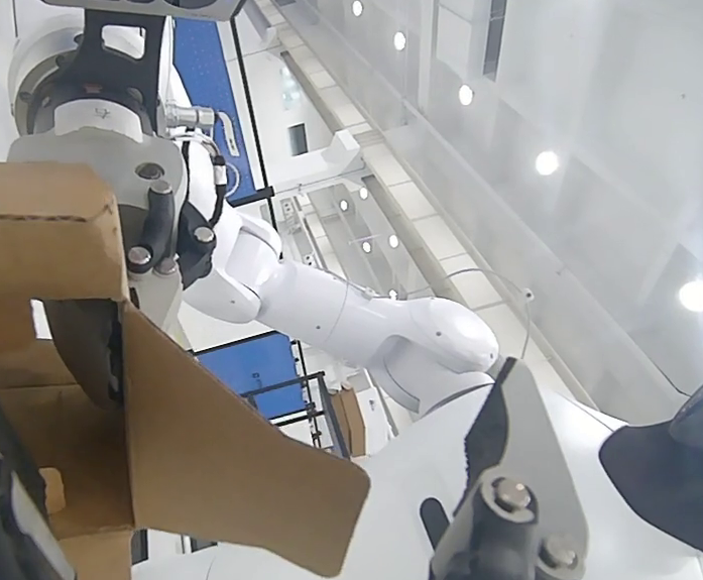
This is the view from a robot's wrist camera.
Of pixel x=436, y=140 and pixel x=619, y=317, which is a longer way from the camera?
Pixel x=436, y=140
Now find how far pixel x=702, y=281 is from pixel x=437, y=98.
323 centimeters
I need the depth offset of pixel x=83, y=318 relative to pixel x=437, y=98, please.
-577 centimeters
